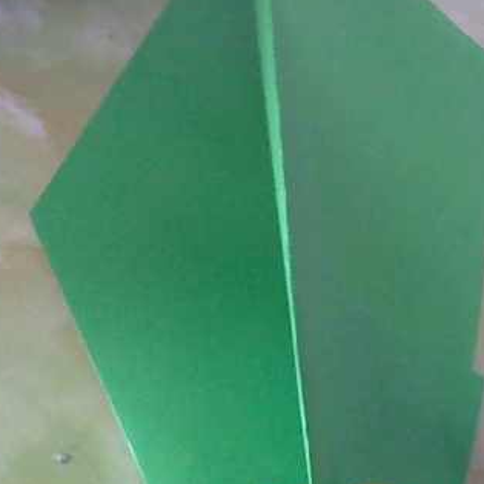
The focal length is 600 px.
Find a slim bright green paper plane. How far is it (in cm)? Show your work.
Pixel: (265, 220)
Edges: (98, 112), (481, 385)
Span in pixels = √((481 - 98)² + (385 - 112)²) = 470 px
Physical span ≈ 10.8 cm
Distance = focal length · physical span / span in pixels = 600 · 10.8 / 470 = 13.8 cm
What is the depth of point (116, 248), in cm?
12.6
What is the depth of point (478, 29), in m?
0.187
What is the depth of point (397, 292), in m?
0.135
